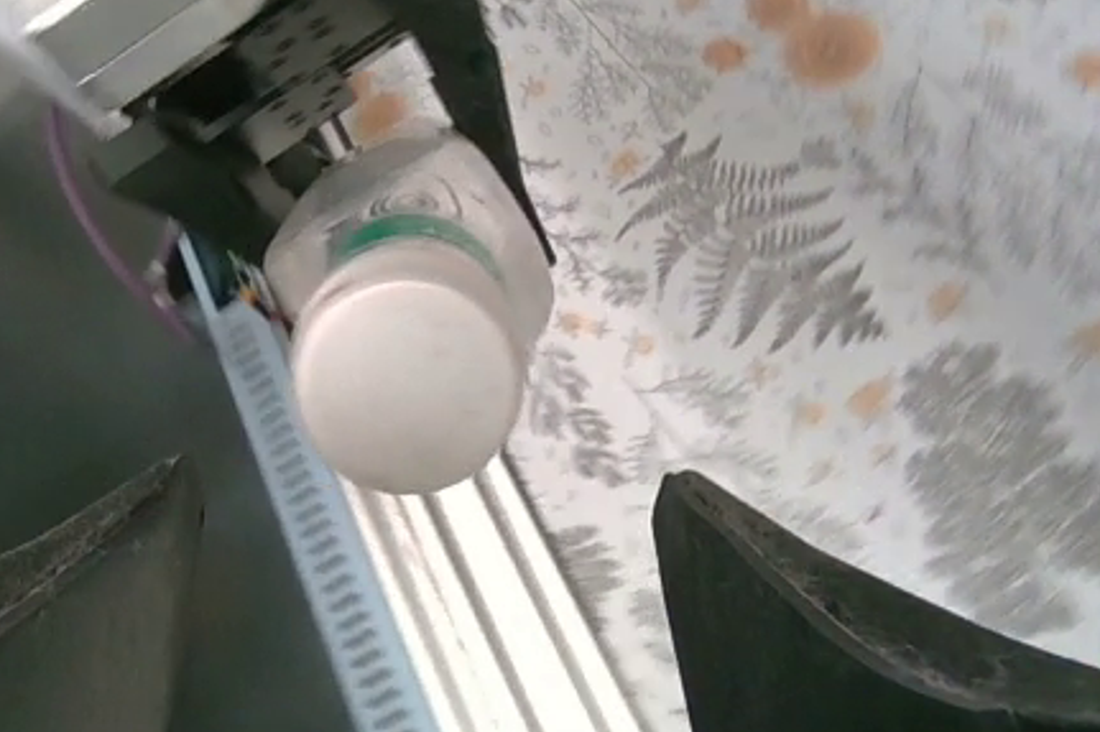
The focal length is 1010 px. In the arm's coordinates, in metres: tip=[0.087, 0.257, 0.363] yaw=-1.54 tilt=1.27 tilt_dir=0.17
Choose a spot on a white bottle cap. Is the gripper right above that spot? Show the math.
White bottle cap: at (412, 383)
Spot straight below the gripper: (747, 662)
Gap right in the image: about -0.006 m
Gap up in the image: about 0.020 m
Image right, in the arm's axes = (cos(yaw), sin(yaw)) = (cos(-1.54), sin(-1.54)) = (0.031, -1.000)
Image up, in the arm's axes = (-sin(yaw), cos(yaw)) = (1.000, 0.031)
Move = gap right * image right + gap up * image up = -0.006 * (0.031, -1.000) + 0.020 * (1.000, 0.031) = (0.020, 0.007) m
Target = tip + move = (0.087, 0.257) + (0.020, 0.007) = (0.107, 0.264) m
Distance to move = sqrt(0.020^2 + 0.007^2) = 0.021 m
Lined up (within 0.02 m)? 0.021 >= 0.02, so no
